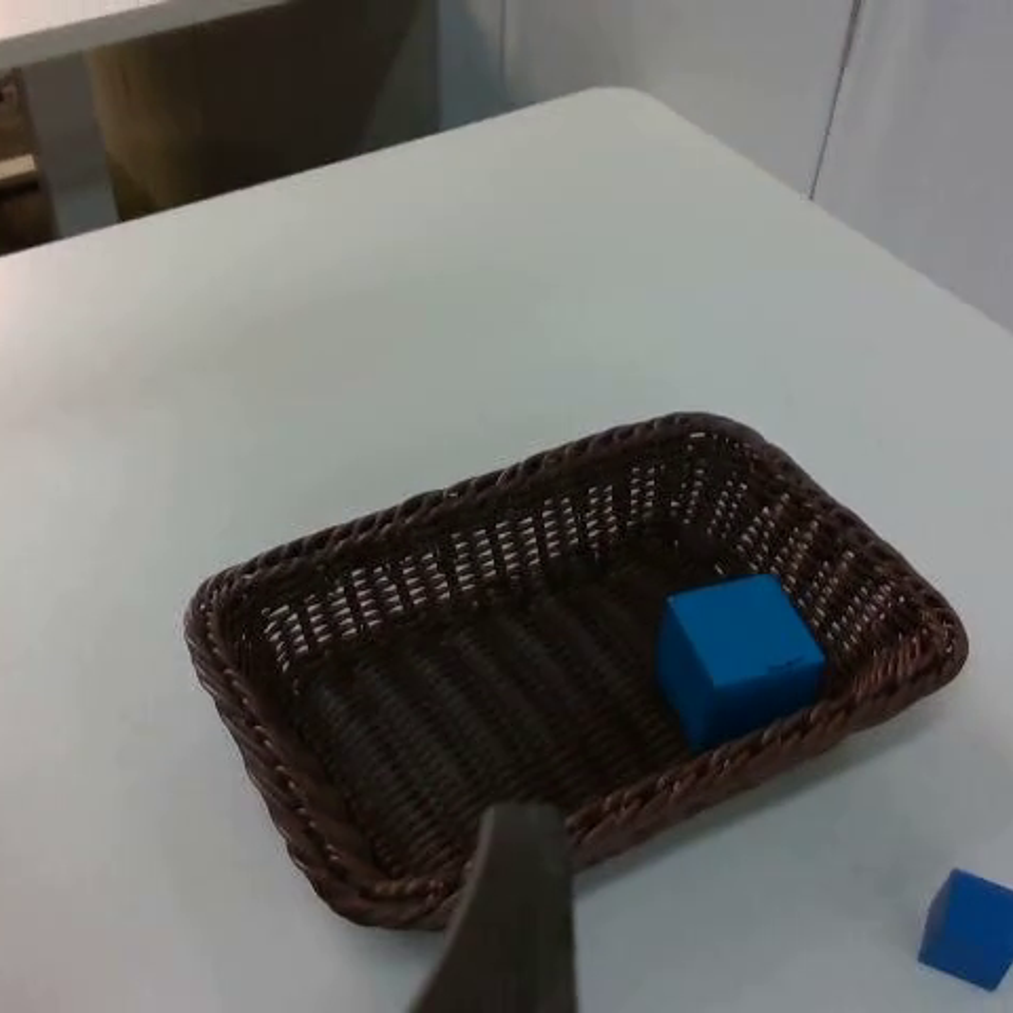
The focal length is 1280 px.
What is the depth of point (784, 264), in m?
0.861
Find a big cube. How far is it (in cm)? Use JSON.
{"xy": [737, 655], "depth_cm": 52.8}
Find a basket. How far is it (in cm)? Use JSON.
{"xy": [252, 699], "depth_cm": 50.5}
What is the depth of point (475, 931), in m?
0.091
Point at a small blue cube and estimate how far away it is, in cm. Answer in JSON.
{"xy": [973, 929], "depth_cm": 48.6}
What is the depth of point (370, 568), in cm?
58.6
